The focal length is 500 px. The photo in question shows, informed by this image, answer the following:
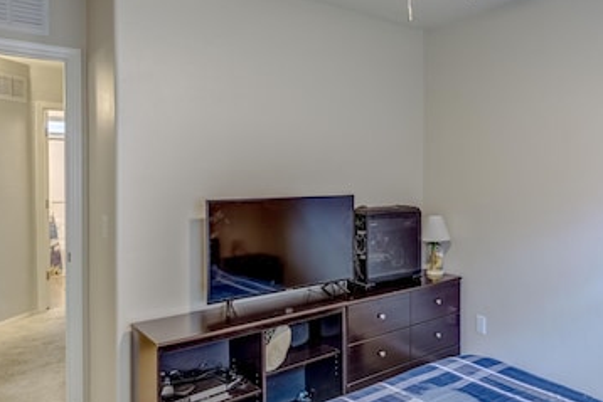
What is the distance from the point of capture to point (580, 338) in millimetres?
2688

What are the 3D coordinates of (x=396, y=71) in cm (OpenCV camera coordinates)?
(71, -95, 354)

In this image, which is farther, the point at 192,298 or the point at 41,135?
the point at 41,135

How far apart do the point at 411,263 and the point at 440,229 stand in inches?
12.4

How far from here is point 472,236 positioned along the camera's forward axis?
3314 mm

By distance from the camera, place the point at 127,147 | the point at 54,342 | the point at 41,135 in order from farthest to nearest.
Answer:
the point at 41,135 > the point at 54,342 > the point at 127,147

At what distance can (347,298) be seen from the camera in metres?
2.91

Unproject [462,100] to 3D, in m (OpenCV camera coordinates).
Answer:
(1.14, -0.71, 3.36)

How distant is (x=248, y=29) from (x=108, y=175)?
43.5 inches

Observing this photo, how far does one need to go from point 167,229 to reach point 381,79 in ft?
5.91

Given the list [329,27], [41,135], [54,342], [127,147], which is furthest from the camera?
[41,135]

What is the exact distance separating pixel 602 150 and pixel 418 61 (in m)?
1.55

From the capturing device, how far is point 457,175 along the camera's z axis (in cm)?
342

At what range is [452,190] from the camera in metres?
3.47

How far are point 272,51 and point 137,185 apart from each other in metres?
1.10

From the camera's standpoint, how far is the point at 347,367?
2.84 meters

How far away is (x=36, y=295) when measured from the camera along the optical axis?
5.28m

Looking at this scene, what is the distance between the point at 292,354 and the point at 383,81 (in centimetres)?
193

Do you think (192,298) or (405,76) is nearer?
(192,298)

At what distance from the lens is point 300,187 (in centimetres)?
309

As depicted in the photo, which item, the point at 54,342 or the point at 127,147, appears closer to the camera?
the point at 127,147

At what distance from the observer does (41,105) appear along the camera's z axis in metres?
5.30

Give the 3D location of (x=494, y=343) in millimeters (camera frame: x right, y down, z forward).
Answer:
(1280, 940, 3196)
